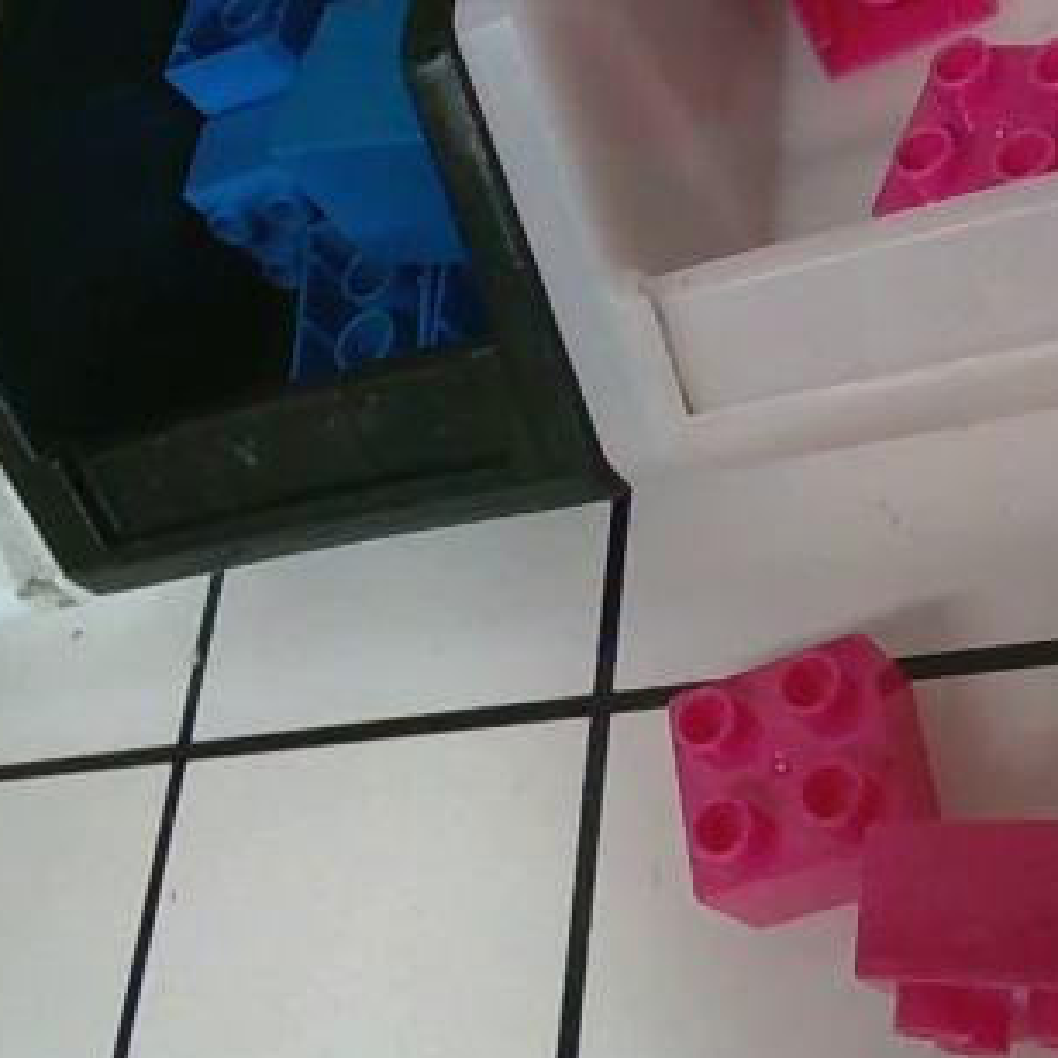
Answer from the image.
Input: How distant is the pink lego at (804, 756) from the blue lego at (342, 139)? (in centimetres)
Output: 13 cm
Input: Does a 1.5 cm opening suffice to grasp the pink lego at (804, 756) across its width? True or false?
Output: false
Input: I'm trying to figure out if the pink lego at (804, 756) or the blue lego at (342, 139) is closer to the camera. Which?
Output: the pink lego
